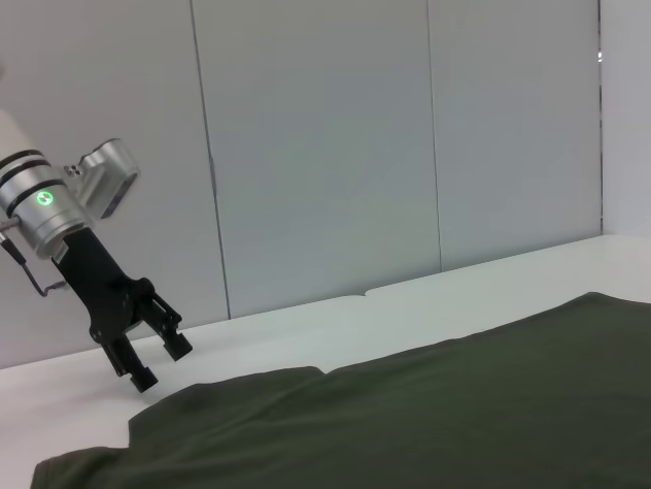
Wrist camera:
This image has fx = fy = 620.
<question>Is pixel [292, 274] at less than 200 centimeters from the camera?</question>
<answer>Yes.</answer>
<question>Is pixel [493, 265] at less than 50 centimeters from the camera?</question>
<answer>No.</answer>
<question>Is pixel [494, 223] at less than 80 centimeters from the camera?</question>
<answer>No.</answer>
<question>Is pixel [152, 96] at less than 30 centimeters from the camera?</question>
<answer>No.</answer>
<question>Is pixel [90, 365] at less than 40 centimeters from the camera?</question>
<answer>No.</answer>
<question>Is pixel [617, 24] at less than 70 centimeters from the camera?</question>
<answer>No.</answer>
